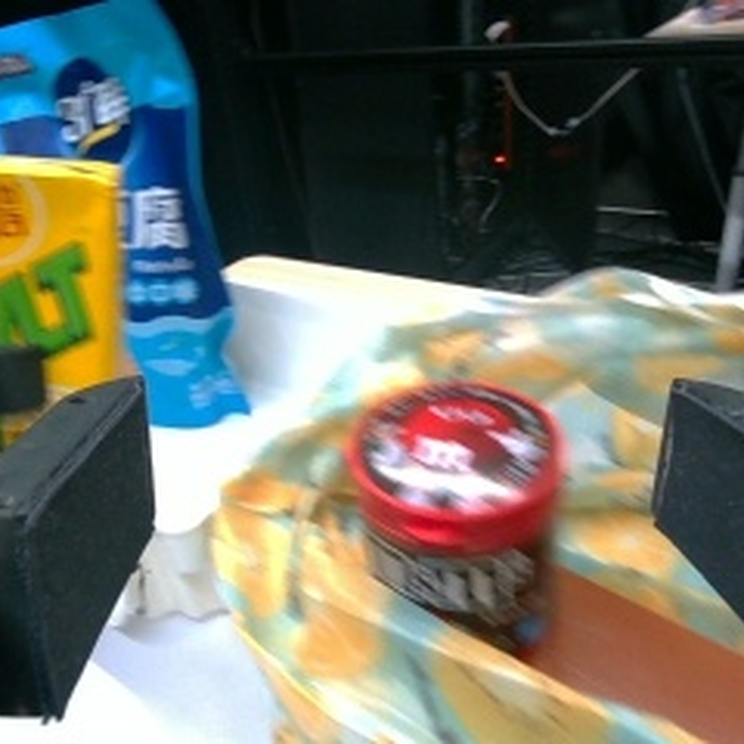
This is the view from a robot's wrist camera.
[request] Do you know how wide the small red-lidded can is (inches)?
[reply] ~2.1 in
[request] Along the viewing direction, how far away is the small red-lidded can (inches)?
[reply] ~7.8 in
